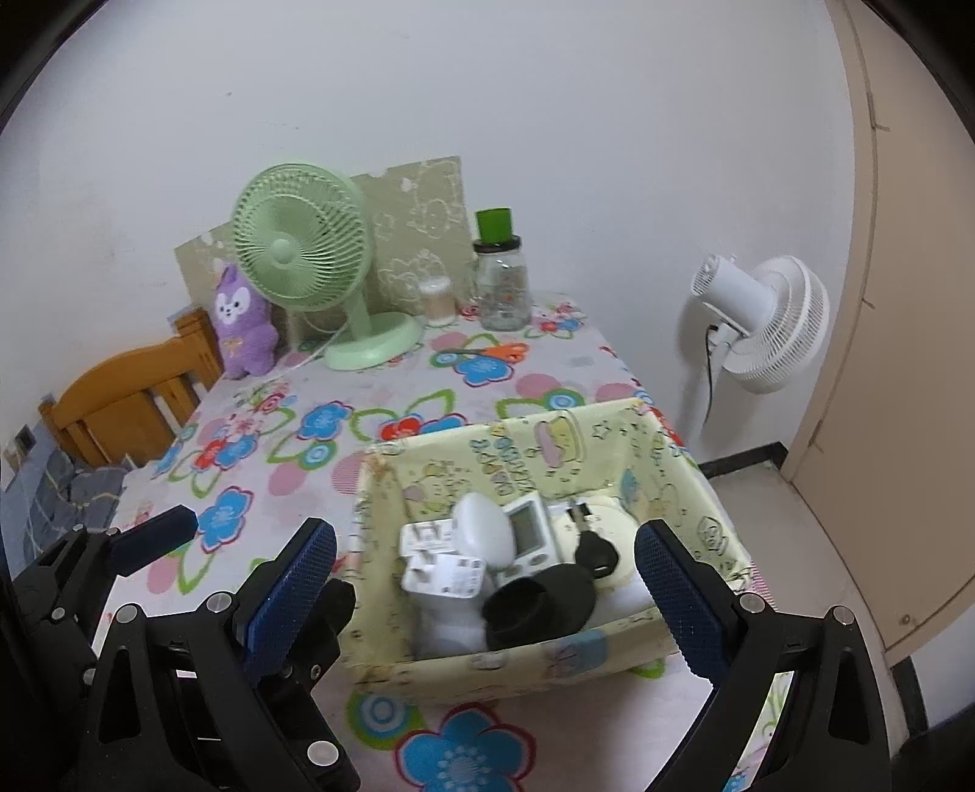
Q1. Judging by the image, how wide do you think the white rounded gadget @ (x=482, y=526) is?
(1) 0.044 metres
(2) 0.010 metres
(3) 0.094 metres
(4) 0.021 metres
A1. 1

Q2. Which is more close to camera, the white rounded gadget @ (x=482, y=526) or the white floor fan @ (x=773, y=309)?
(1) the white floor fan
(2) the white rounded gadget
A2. 2

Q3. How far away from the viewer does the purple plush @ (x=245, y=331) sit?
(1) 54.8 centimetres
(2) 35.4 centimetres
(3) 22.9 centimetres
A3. 1

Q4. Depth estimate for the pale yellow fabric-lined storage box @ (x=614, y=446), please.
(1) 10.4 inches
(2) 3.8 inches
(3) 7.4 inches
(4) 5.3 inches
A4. 1

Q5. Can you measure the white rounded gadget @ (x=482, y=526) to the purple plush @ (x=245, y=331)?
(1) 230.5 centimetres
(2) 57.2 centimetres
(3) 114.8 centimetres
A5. 2

